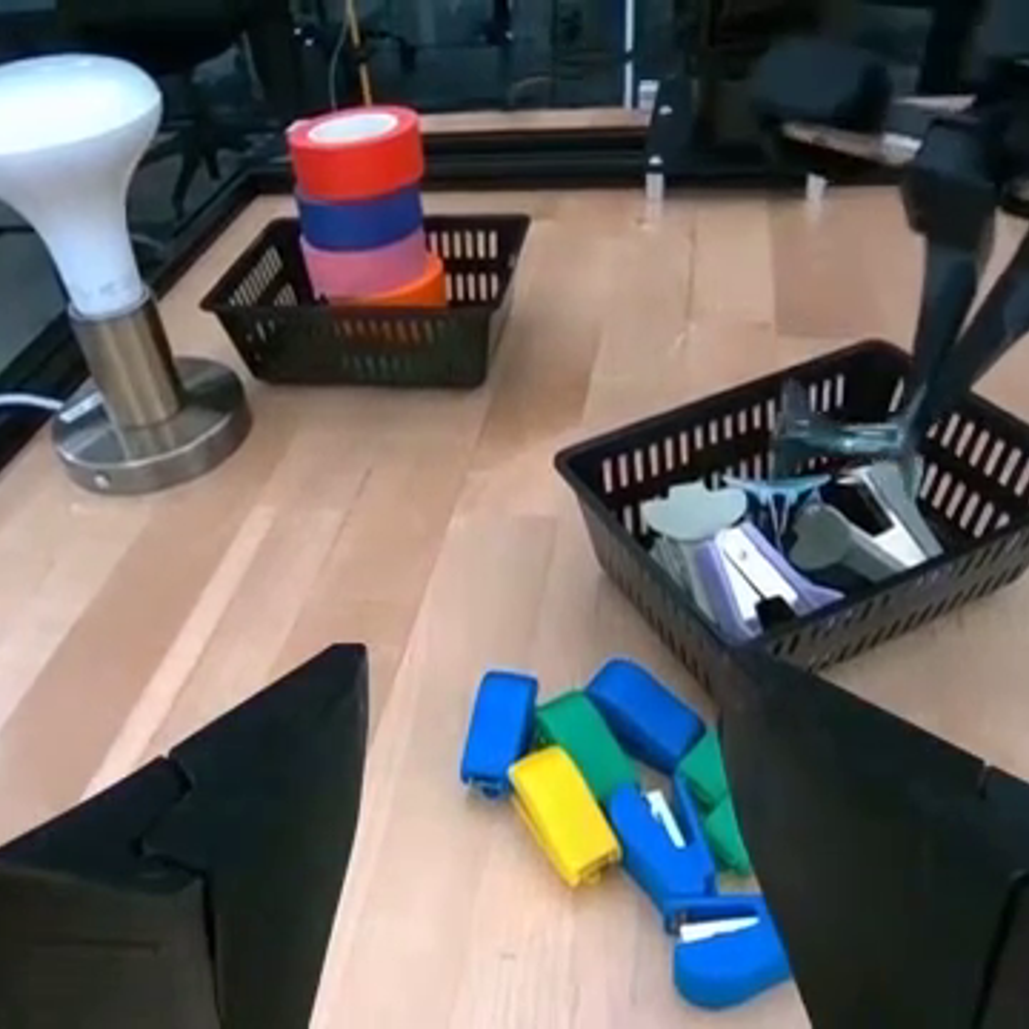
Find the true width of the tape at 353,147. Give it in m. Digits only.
0.060
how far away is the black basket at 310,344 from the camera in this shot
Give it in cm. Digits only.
47.9
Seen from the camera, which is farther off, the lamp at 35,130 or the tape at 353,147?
tape
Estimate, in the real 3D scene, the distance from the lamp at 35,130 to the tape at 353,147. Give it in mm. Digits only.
134
